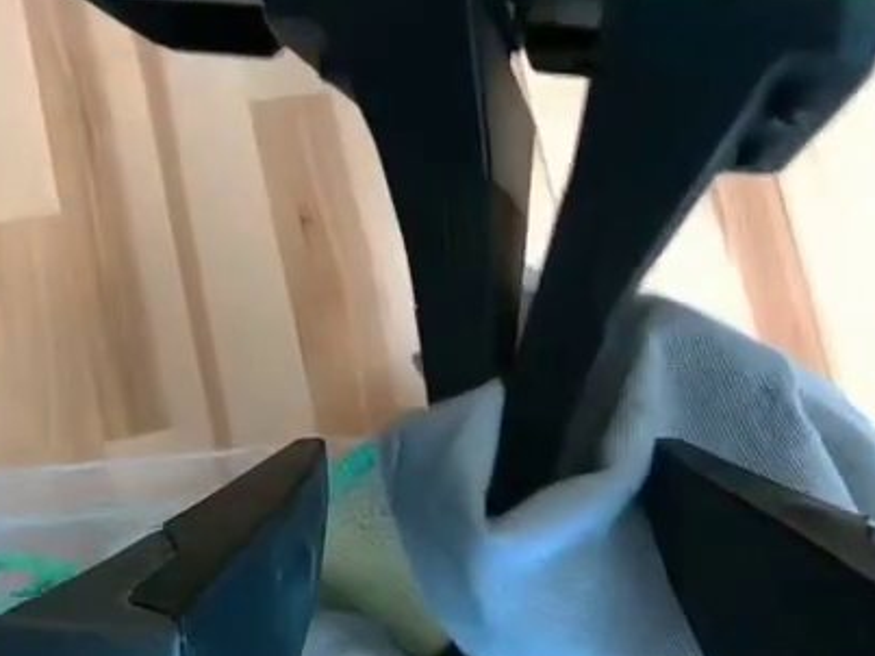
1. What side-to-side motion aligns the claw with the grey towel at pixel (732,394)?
3.7 centimeters right, roughly.
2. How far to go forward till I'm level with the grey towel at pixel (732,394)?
Approx. 0.6 centimeters.
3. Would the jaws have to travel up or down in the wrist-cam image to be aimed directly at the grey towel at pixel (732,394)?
Up, in the camera frame.
